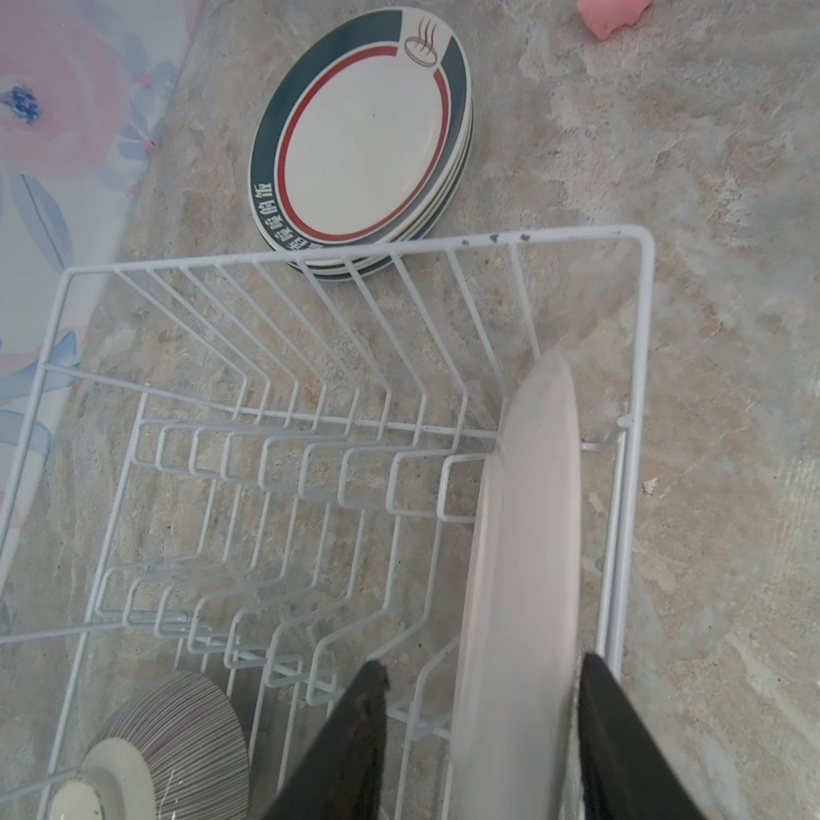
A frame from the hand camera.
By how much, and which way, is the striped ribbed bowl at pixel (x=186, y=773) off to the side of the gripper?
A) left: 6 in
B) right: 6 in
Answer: A)
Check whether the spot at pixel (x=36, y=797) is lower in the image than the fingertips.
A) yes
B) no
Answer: A)
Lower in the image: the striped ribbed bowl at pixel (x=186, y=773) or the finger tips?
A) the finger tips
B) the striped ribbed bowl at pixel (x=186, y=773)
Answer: B)
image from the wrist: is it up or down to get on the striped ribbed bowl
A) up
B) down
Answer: B)
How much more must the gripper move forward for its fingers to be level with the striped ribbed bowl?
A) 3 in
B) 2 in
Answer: A)
